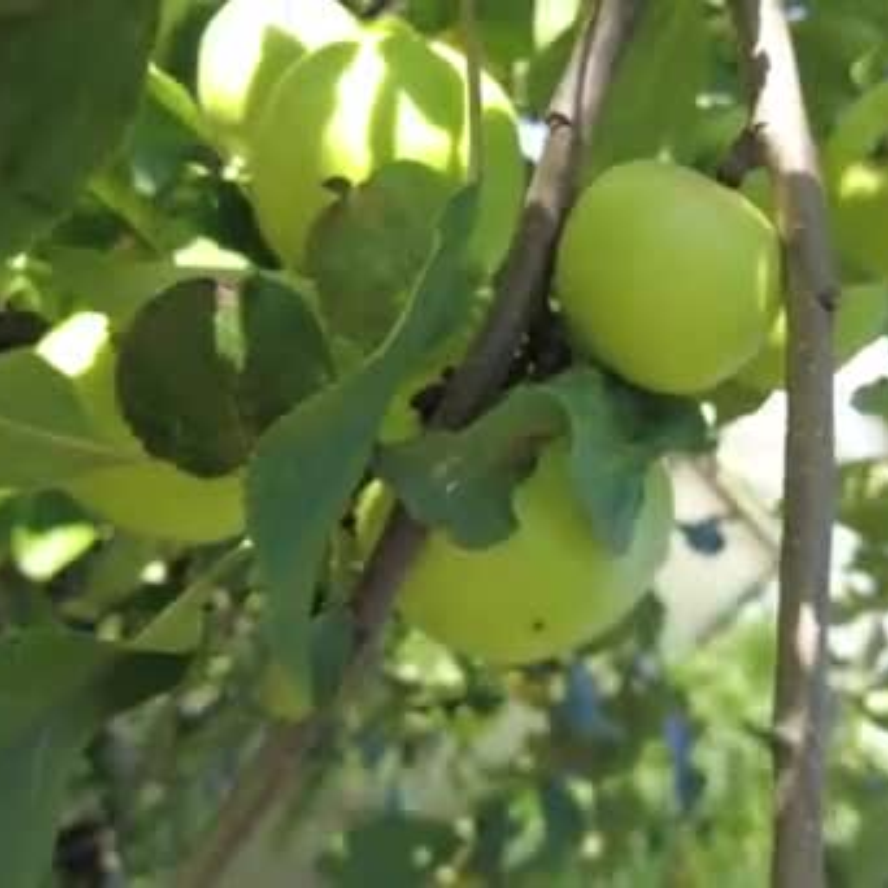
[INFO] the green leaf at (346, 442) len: 9 cm.
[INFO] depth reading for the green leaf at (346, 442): 74 cm.
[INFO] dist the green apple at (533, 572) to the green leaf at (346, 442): 8 cm.
